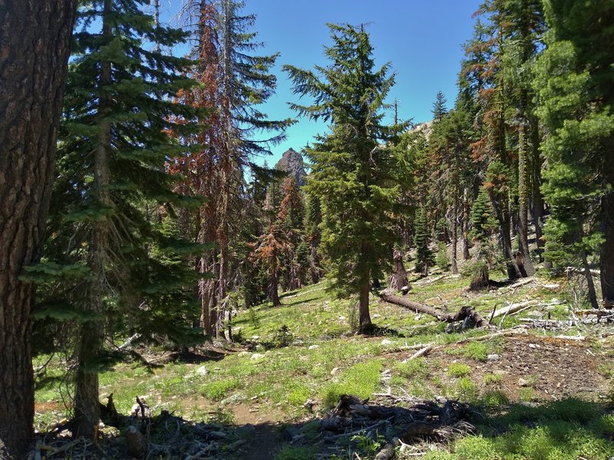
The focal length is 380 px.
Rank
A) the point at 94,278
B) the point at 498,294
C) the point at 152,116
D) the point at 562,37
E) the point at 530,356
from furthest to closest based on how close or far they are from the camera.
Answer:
the point at 498,294 > the point at 562,37 > the point at 530,356 > the point at 152,116 > the point at 94,278

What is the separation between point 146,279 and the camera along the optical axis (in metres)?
5.31

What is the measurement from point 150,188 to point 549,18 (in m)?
11.4

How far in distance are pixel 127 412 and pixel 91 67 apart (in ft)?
21.2

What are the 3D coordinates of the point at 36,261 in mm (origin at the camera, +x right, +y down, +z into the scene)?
(-2964, 341, 4109)

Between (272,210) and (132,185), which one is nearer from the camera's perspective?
(132,185)

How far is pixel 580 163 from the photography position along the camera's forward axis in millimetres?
9859

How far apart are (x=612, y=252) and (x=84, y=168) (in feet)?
39.9

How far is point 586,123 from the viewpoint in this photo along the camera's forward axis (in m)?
8.88

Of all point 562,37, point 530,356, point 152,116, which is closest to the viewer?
point 152,116

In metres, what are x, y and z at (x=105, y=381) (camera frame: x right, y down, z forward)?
(-6.20, 4.66, 11.54)

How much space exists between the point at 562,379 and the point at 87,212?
310 inches

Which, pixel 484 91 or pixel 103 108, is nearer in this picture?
pixel 103 108

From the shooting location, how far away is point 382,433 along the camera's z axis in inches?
199

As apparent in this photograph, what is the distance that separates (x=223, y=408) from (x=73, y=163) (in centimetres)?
546

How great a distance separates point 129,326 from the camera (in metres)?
5.32

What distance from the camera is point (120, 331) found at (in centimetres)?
526

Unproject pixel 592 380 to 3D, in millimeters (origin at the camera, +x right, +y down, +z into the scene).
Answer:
(4894, 2582, 6422)

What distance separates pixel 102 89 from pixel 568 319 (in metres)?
11.4

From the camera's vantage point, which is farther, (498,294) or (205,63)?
(498,294)

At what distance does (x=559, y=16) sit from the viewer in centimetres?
988

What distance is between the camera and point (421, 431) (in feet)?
16.0

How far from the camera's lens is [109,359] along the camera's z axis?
4.45m
